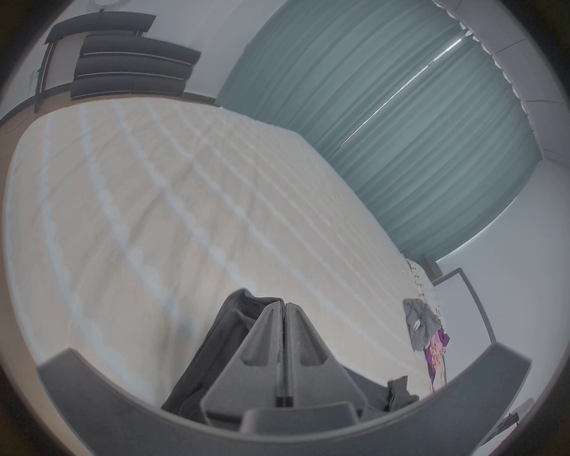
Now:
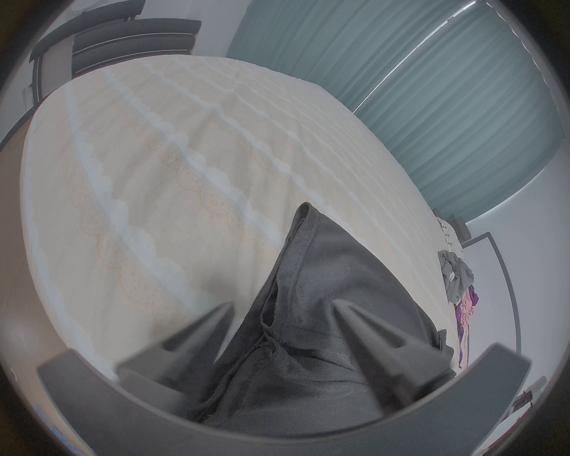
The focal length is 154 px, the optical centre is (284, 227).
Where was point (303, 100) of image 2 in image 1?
[270, 158]
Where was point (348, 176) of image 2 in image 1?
[297, 249]
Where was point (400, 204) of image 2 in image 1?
[359, 263]
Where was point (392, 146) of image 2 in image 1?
[363, 192]
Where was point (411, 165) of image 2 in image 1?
[381, 210]
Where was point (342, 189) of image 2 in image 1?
[285, 268]
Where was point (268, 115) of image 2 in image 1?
[220, 188]
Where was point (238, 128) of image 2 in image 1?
[181, 212]
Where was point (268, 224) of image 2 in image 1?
[192, 323]
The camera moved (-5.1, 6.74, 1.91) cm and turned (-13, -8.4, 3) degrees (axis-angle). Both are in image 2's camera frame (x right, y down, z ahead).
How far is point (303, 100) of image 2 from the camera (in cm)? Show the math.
In image 1: (270, 158)
Lens distortion: too large to triangulate
Depth: about 38.1 cm
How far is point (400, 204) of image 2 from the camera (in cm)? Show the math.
In image 1: (359, 263)
Lens distortion: too large to triangulate
Depth: about 38.5 cm
